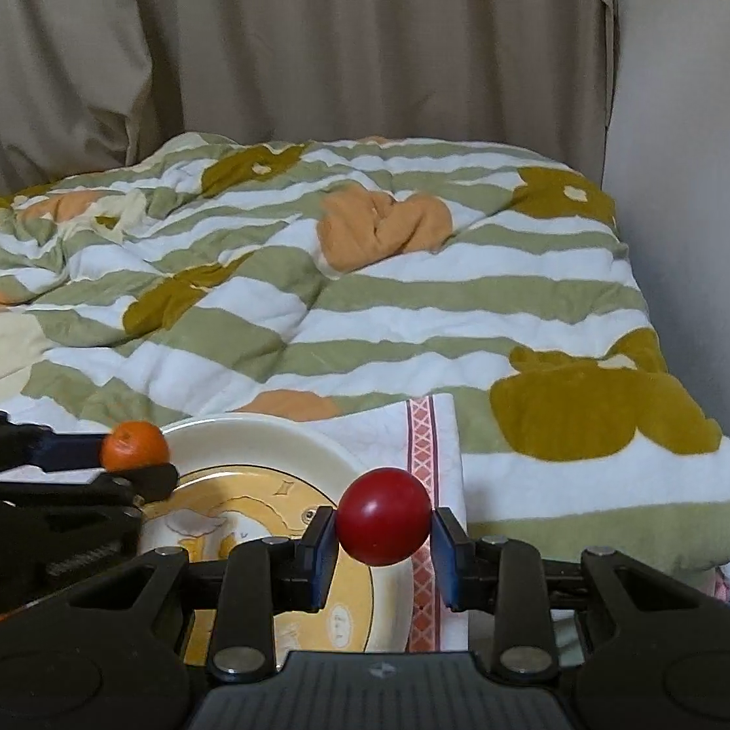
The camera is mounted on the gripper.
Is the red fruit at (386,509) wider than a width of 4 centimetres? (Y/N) N
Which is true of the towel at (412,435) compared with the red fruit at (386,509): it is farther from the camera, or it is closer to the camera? Farther
